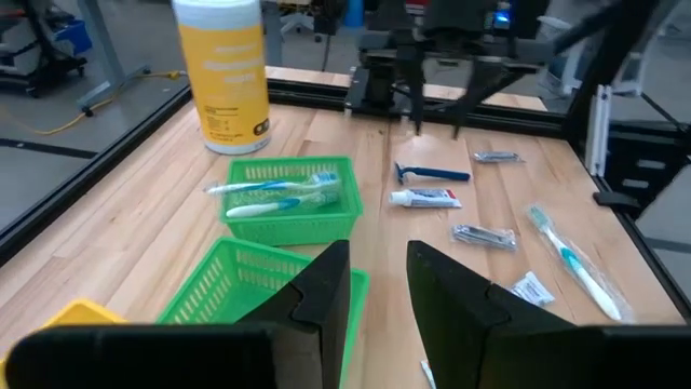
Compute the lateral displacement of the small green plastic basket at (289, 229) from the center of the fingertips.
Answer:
My estimate is 0.076 m to the left.
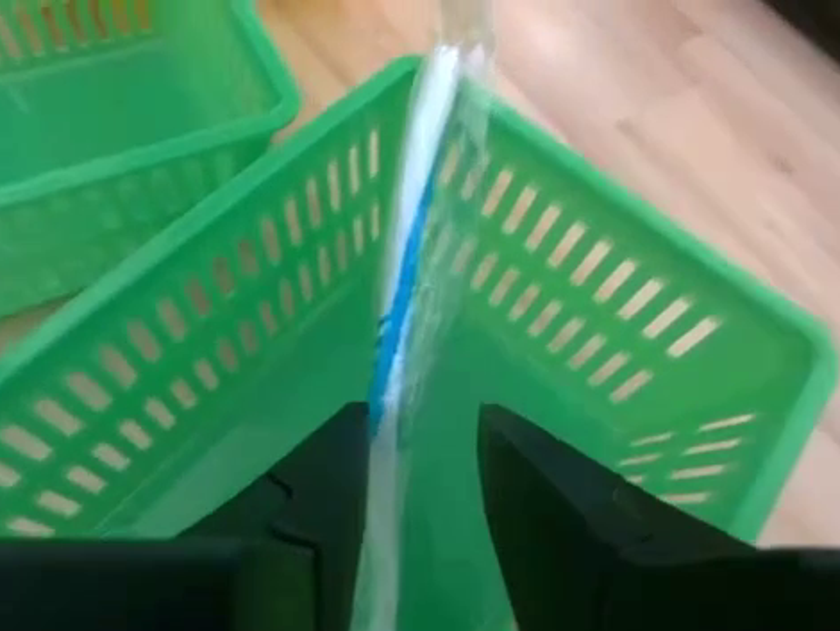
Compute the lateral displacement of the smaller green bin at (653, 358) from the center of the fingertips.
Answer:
My estimate is 0.056 m to the right.
